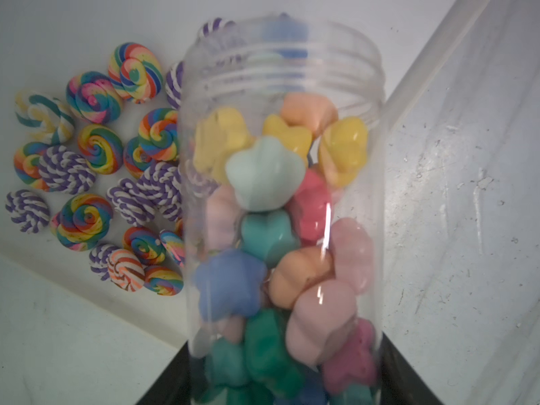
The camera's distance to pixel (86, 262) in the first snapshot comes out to 15.5 centimeters.
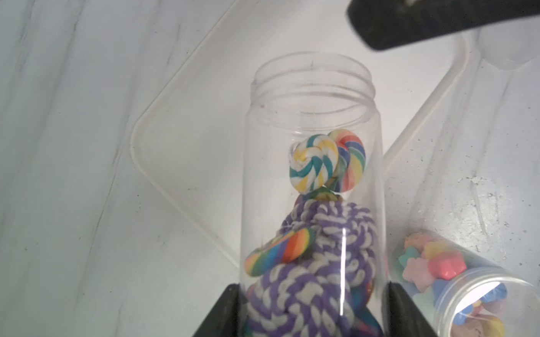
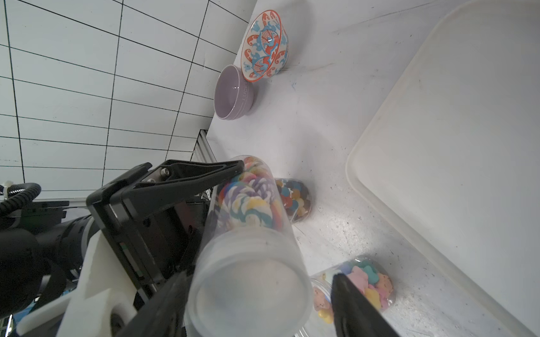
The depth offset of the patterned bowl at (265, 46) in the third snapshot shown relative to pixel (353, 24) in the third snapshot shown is 12.7 centimeters.
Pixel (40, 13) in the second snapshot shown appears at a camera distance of 31.3 centimeters.
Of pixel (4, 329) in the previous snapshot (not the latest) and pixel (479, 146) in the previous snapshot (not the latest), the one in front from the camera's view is pixel (479, 146) in the previous snapshot (not the latest).
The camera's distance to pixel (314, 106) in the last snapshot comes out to 37.0 centimeters.
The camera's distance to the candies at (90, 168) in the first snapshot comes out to 13.9 centimeters.
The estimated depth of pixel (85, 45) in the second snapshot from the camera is 30.2 centimeters.
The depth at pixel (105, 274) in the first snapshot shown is 15.7 centimeters.
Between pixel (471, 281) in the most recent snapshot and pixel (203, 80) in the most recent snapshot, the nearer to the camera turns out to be pixel (471, 281) in the most recent snapshot.
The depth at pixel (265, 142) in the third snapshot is 46.3 centimeters.
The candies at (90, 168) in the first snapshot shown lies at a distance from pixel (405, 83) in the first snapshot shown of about 18.5 centimeters.
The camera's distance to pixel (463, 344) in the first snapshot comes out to 17.0 centimeters.
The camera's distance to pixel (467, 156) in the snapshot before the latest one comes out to 22.5 centimeters.
